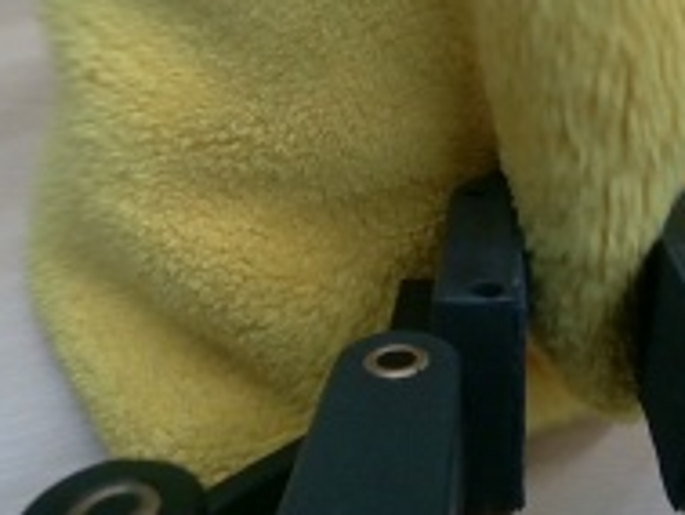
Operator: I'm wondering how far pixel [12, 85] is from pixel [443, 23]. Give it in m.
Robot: 0.105 m
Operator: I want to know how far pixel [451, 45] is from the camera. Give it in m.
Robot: 0.088 m
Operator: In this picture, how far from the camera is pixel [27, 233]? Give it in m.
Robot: 0.146 m
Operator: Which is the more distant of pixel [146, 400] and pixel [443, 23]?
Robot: pixel [146, 400]
